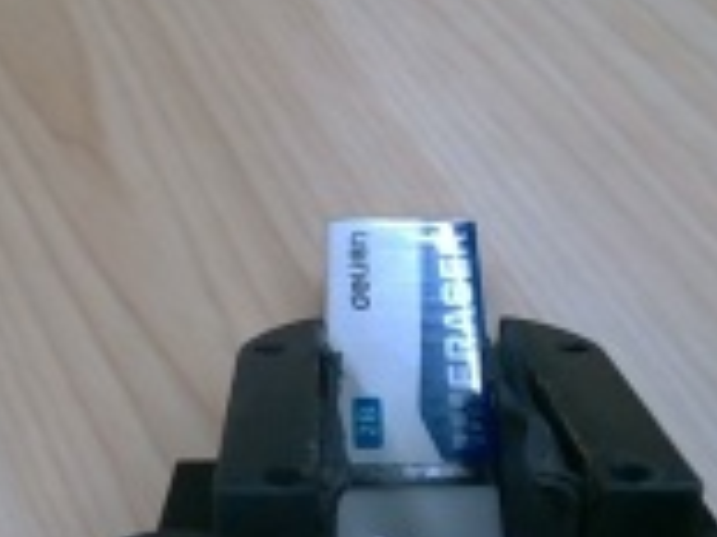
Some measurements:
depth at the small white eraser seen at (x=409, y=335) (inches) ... 4
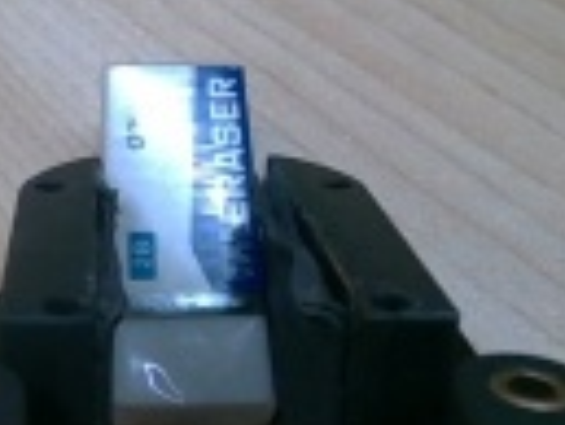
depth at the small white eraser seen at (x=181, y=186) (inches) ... 4
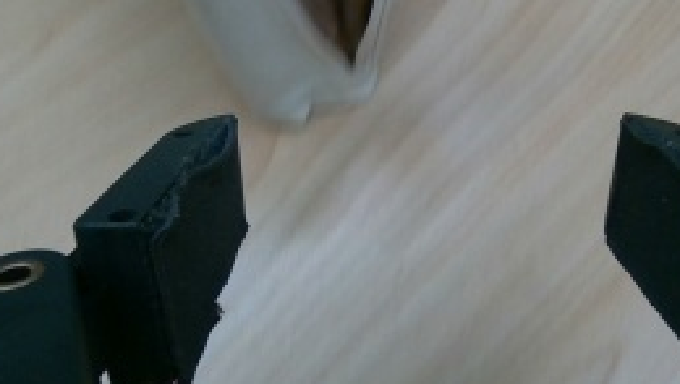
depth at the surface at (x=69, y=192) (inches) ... 8
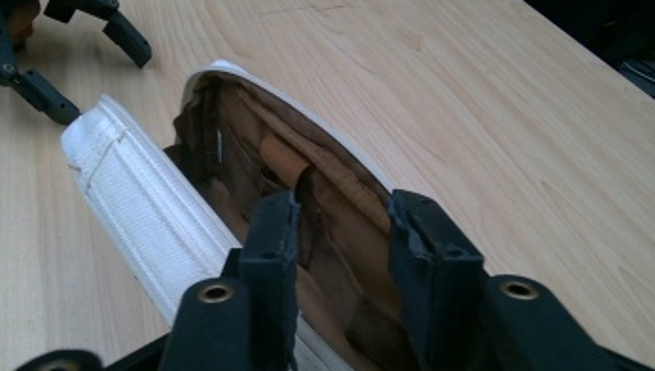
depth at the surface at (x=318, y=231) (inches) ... 7
